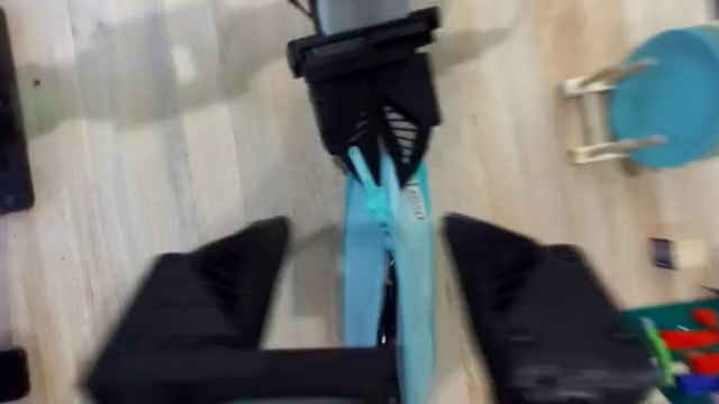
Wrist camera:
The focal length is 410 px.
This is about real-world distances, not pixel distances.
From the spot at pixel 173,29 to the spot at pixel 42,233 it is 23.5 cm.
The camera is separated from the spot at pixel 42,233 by 39.4 cm.
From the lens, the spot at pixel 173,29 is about 40.4 cm away.
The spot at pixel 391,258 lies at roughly 30.9 cm from the camera.
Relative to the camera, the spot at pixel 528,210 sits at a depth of 41.0 cm.
